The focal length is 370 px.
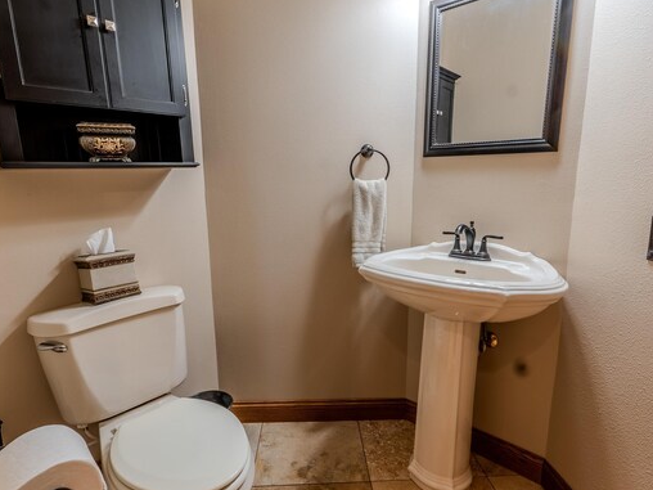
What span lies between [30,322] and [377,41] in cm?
158

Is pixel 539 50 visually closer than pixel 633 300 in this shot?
No

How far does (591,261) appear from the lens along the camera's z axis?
3.82 feet

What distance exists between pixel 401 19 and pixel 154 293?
4.73 ft

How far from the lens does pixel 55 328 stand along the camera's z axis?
109cm

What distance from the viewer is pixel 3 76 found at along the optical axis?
0.98 metres

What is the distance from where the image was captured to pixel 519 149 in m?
1.32

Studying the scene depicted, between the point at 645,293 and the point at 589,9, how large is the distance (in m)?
0.86

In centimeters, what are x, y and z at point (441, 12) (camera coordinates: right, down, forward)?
(44, -90, 146)

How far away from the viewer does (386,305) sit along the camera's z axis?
5.62ft

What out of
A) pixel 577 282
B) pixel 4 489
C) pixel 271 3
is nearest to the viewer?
pixel 4 489

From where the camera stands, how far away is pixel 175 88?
1302 mm

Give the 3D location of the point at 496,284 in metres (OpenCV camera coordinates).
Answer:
(0.47, 0.11, 1.03)

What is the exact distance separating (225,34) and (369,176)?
2.69 feet

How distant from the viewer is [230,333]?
173cm

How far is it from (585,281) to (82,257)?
1634 mm

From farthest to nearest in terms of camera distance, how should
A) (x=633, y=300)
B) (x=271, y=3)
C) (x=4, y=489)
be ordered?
(x=271, y=3)
(x=633, y=300)
(x=4, y=489)

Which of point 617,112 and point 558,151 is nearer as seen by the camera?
point 617,112

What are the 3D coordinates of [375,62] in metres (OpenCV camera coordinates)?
(0.20, -0.75, 1.55)

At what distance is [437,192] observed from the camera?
61.6 inches

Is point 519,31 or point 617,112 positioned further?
point 519,31

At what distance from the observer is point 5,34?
0.97 metres

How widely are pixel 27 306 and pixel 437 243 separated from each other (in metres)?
1.46
